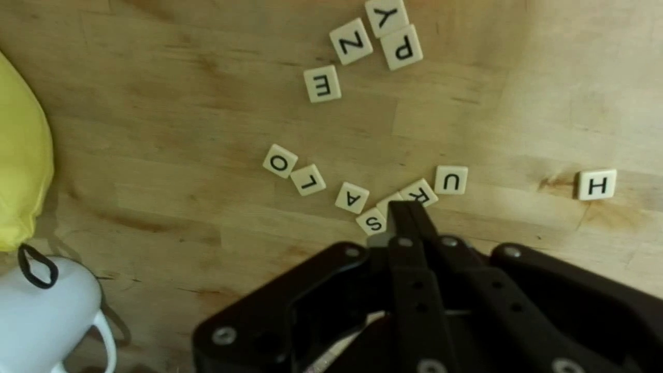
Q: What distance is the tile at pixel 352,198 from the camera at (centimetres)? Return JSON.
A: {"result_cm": 25.8}
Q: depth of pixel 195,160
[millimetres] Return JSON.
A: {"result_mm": 264}
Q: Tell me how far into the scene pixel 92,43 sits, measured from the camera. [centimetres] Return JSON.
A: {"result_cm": 23.3}
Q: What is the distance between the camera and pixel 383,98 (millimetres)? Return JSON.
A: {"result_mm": 223}
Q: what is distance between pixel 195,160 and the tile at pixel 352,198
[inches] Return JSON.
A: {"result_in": 4.4}
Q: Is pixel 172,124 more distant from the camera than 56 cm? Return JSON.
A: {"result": false}
